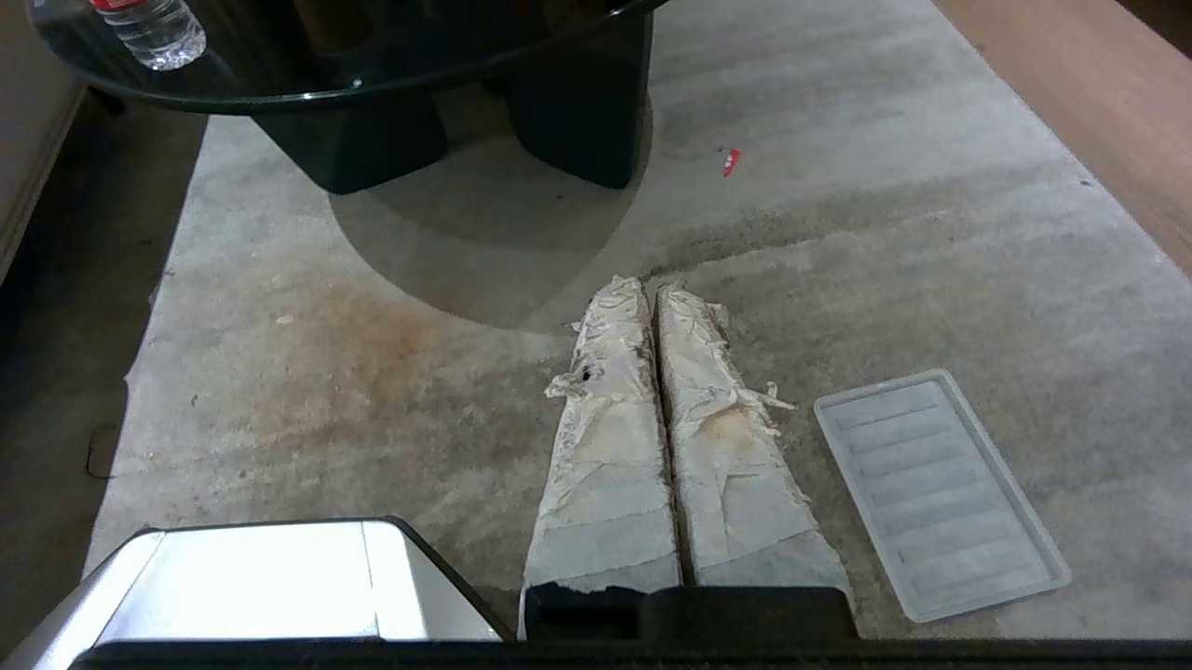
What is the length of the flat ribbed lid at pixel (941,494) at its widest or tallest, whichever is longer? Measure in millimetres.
272 millimetres

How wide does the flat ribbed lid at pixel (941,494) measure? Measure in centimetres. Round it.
19 centimetres

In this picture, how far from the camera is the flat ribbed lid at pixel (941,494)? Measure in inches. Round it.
27 inches

